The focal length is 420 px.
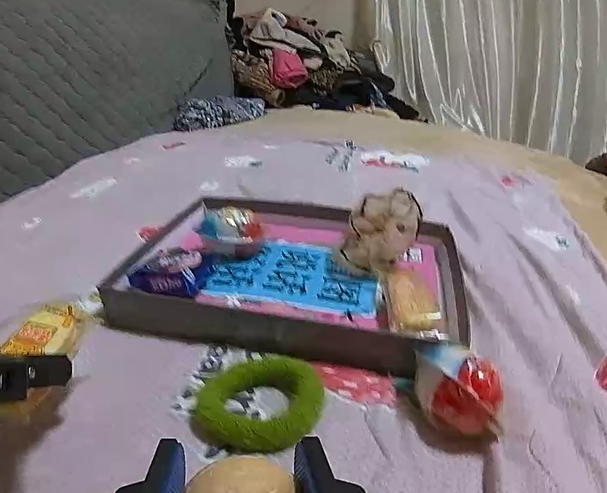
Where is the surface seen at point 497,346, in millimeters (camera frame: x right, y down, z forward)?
(164, 74, 312)

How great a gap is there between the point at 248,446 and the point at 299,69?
183.3cm

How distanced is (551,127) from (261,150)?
2.34m

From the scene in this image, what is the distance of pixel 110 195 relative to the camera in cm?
61.3

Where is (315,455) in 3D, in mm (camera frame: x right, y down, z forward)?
(5, 56, 102)

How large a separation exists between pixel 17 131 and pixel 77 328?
746mm

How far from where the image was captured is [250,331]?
0.30 m

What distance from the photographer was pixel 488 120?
2.35m

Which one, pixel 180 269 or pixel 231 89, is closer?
pixel 180 269

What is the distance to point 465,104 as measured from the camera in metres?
2.34

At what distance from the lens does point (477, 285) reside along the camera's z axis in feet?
1.31

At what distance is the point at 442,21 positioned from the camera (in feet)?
7.20

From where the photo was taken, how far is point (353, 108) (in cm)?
185.8

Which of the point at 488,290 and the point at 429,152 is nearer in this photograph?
the point at 488,290

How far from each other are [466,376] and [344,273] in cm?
20.5

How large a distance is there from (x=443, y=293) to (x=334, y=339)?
14.8 cm

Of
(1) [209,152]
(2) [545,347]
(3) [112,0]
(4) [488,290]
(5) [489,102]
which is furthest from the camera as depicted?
(5) [489,102]

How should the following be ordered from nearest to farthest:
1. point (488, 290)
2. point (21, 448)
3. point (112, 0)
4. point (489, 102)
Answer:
point (21, 448)
point (488, 290)
point (112, 0)
point (489, 102)

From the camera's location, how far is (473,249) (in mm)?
473

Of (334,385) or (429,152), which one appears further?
(429,152)

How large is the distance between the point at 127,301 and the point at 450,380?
254 millimetres

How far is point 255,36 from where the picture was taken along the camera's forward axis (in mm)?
1904

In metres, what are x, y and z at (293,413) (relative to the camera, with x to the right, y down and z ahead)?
(-0.005, 0.091, 0.215)
